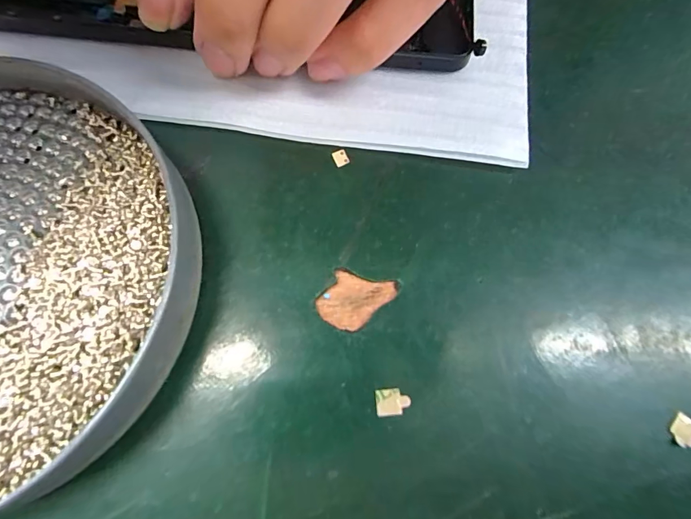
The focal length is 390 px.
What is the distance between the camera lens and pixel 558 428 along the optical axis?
0.315ft

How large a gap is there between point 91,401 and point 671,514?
139 millimetres

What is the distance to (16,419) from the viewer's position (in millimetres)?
88

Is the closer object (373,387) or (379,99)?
(373,387)

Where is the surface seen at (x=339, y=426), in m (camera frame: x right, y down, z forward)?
(-0.001, 0.042, 0.098)

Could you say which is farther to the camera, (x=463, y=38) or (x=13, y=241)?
(x=463, y=38)

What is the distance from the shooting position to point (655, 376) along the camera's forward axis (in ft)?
0.33

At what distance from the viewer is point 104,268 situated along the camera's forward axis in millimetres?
97

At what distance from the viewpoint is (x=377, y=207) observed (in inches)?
4.51

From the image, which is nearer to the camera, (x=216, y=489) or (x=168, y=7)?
(x=216, y=489)

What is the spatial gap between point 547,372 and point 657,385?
1.17 inches

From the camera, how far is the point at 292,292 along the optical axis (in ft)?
0.35

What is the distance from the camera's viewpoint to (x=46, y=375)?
3.57 inches

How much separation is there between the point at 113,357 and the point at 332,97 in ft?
0.31

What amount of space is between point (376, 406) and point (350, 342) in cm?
1.7

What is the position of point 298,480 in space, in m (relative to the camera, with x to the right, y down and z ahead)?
(-0.011, 0.053, 0.095)

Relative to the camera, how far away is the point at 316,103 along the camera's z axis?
12.5 cm

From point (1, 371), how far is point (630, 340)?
6.15 inches

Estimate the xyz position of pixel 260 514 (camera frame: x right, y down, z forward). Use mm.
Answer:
(-20, 60, 93)

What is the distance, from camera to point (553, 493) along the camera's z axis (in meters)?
0.09

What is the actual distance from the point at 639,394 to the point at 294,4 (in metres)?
0.13
